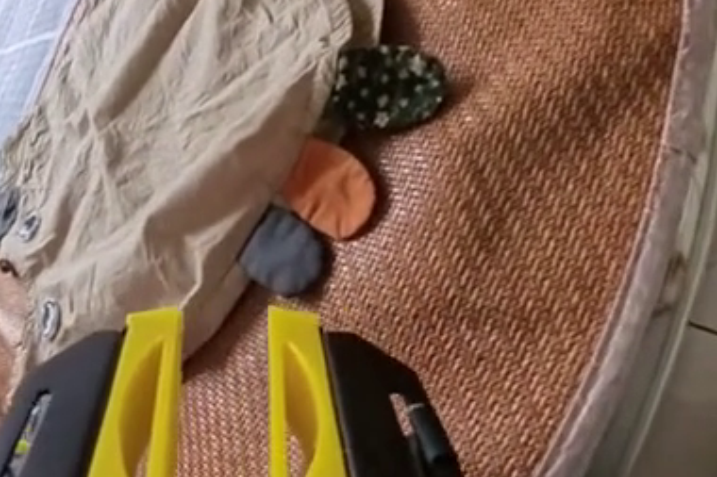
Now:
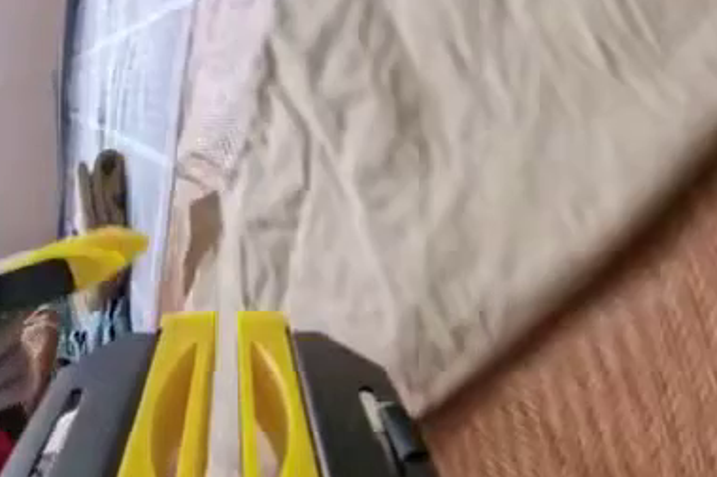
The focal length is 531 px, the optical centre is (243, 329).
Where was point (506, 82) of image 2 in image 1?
[249, 91]
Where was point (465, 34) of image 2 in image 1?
[233, 66]
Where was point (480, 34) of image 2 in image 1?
[241, 66]
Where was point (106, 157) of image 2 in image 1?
out of view
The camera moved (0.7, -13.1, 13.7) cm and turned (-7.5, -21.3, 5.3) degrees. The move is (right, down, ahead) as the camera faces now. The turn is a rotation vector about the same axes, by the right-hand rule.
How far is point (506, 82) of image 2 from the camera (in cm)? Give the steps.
In image 1: (249, 91)
Lens distortion: too large to triangulate
Depth ≈ 20.2 cm
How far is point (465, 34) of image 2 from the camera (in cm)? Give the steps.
In image 1: (233, 66)
Lens distortion: too large to triangulate
Depth ≈ 21.9 cm
